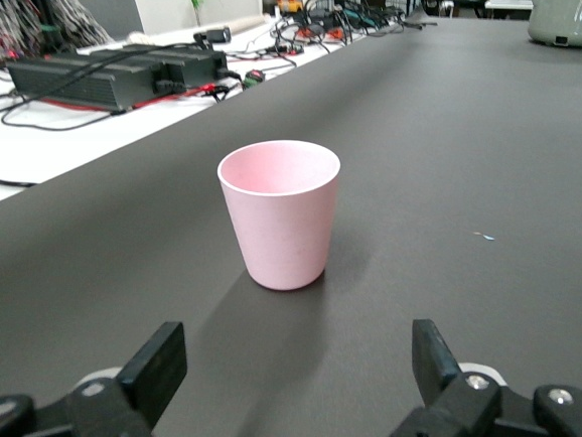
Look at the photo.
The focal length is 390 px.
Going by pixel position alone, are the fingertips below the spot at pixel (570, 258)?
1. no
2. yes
2
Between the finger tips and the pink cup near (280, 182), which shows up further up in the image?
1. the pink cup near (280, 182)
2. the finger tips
1
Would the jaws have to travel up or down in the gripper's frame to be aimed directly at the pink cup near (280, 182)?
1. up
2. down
1
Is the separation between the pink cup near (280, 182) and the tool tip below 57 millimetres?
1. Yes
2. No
2
